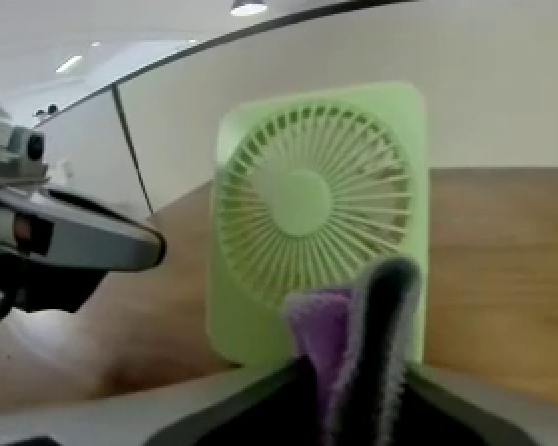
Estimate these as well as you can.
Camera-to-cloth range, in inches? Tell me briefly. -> 3.9in.
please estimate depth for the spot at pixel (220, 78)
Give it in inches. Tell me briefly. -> About 21.4in from the camera.
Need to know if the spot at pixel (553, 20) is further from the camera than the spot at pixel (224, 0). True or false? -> False
